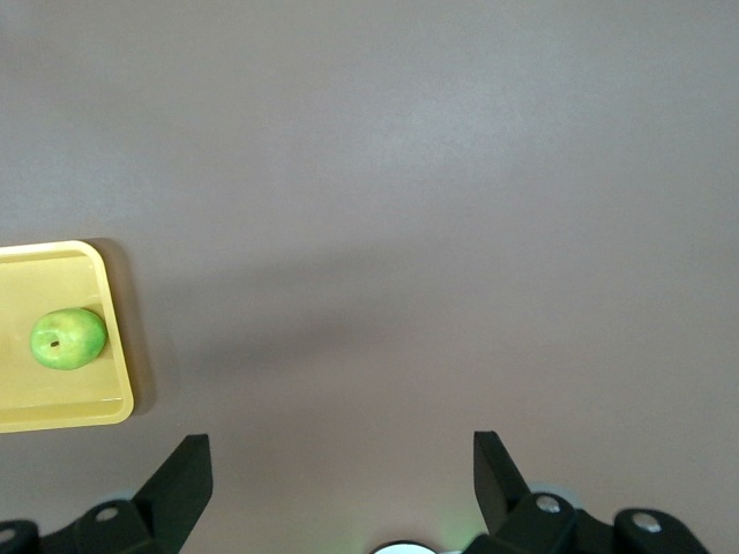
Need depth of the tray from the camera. 65.1 centimetres
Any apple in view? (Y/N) Y
